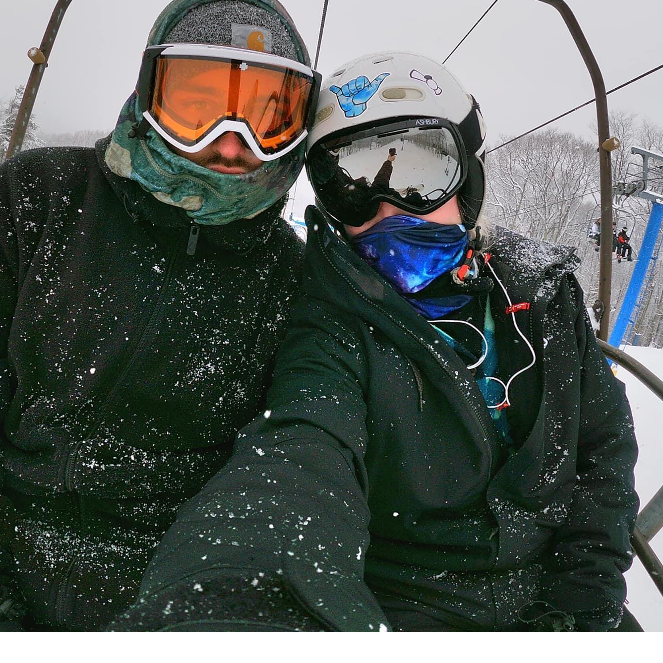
the man at [96, 336] range from camera: 72.6 cm.
lens-to-white helmet at [400, 103] distance: 80.1 cm.
true distance the white earbud cord at [517, 331] to the man at [96, 336]: 56.9 cm.
camera range to the white earbud cord at [517, 331]: 76.2 cm.
distance camera to the spot at pixel [443, 149]: 81.2 cm.
the spot at pixel [208, 42] to the white helmet at [400, 103] dist: 28.3 cm.
the spot at pixel [208, 42] distance to camera: 73.3 cm.
